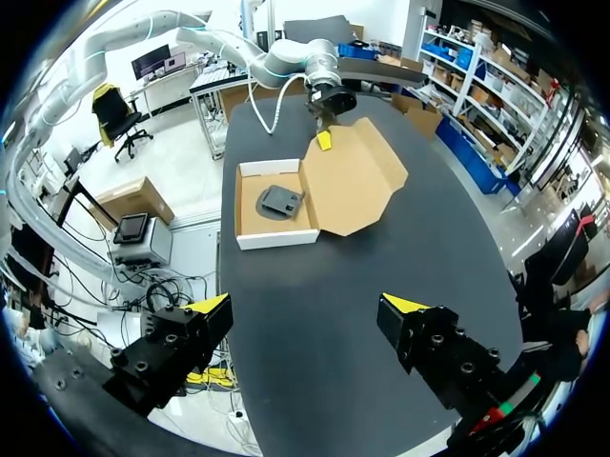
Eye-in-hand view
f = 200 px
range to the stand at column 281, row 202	40.5 cm
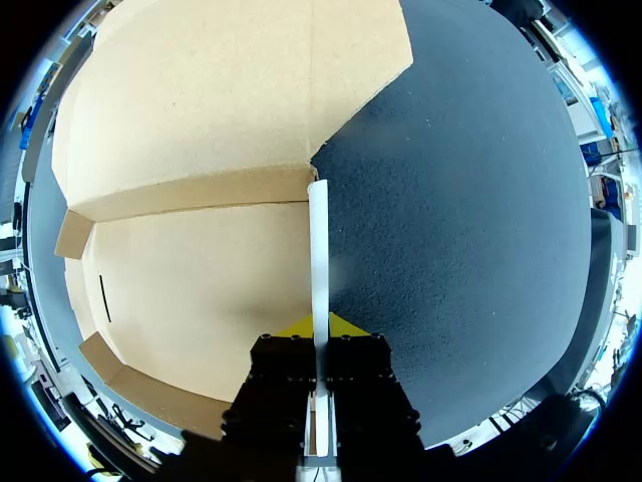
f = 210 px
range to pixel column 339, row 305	10.8 cm
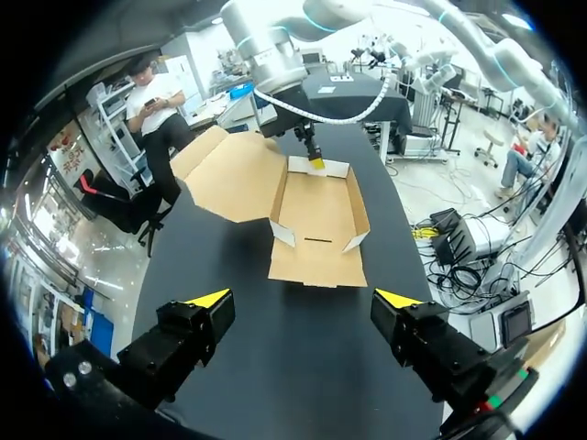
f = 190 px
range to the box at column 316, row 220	34.1 cm
